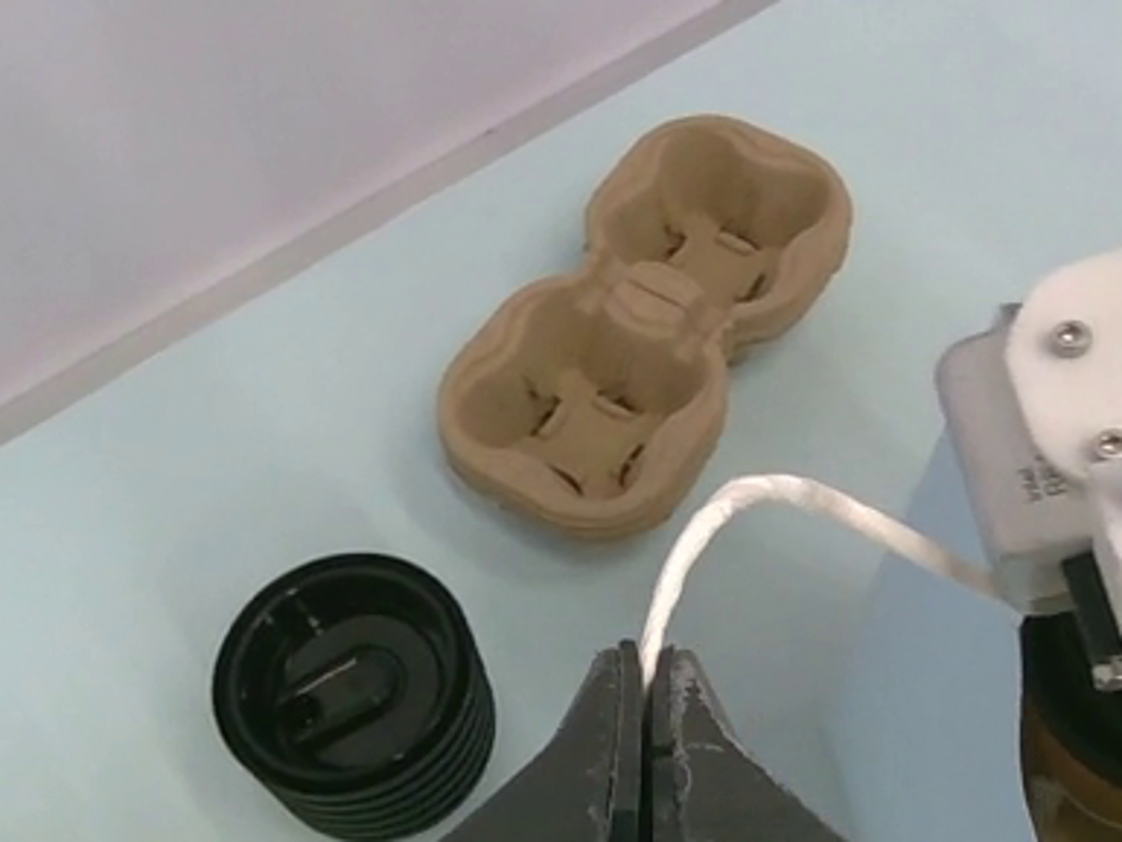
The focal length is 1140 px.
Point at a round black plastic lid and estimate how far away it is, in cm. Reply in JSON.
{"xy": [354, 703], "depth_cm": 40.0}
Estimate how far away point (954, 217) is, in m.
0.577
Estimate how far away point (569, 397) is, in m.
0.499
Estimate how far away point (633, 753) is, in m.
0.106
